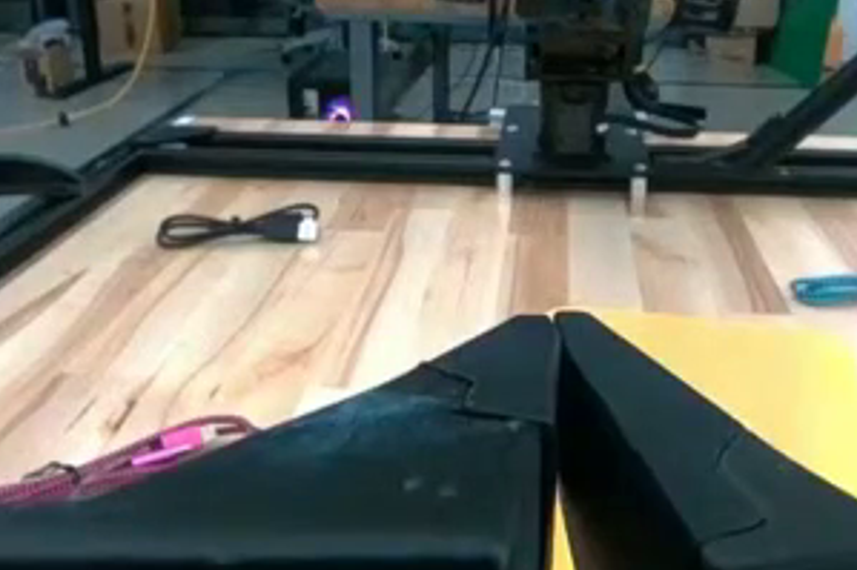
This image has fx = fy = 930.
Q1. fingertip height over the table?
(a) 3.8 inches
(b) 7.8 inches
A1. (b) 7.8 inches

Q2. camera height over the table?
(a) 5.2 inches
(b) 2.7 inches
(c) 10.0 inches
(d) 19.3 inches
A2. (c) 10.0 inches

